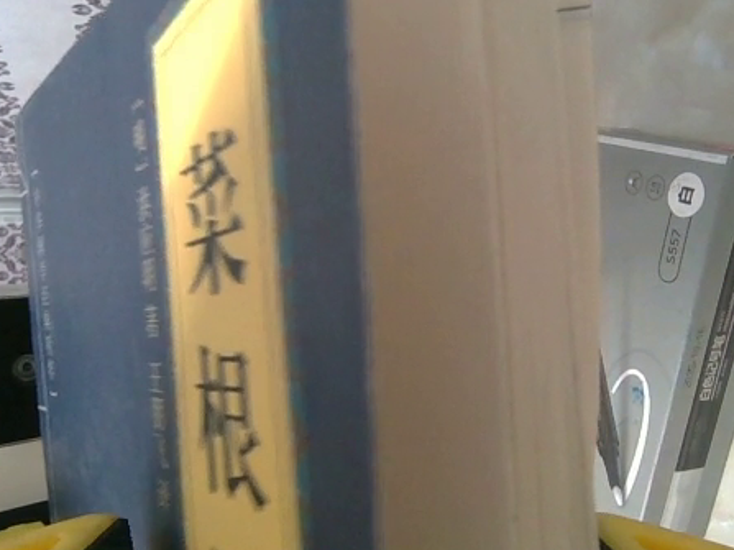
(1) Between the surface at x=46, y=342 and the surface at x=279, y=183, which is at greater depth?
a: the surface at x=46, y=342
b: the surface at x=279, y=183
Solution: a
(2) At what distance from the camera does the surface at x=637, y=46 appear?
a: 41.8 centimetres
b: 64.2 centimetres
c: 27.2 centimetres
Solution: c
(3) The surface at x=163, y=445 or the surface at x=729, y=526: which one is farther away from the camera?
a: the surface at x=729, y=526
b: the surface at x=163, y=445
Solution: a
